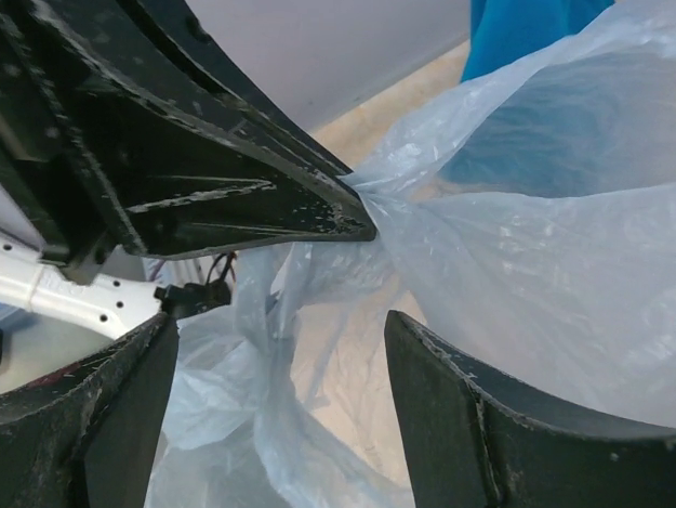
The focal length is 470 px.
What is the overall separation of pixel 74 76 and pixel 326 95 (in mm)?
619

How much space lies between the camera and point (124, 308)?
42.9cm

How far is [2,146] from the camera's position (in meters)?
0.112

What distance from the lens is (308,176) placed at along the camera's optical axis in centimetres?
13.6

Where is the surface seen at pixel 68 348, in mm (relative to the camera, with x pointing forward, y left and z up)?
(658, 401, -141)

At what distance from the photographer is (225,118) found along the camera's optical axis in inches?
4.92

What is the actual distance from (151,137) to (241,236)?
4.3 cm

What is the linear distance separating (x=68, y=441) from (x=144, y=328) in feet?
0.170

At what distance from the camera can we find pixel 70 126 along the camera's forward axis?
0.116 meters

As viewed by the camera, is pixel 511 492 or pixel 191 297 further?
pixel 191 297

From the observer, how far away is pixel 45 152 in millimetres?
115

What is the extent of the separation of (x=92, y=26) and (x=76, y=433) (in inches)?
3.52

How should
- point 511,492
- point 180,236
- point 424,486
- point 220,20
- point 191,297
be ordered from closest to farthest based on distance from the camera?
point 511,492, point 424,486, point 180,236, point 191,297, point 220,20

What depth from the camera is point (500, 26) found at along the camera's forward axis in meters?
0.250

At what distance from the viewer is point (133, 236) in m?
0.147

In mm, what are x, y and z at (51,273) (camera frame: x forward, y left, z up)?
(407, 265, -18)

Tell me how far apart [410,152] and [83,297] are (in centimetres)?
37.8

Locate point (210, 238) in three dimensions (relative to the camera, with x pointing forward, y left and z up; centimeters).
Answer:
(15.7, 4.4, 0.5)

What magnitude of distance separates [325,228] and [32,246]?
0.406m

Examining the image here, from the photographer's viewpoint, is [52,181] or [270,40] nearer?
[52,181]

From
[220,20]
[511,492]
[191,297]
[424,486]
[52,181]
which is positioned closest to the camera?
[511,492]

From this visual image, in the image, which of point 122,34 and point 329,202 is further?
point 329,202

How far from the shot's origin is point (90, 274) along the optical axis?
0.145 m
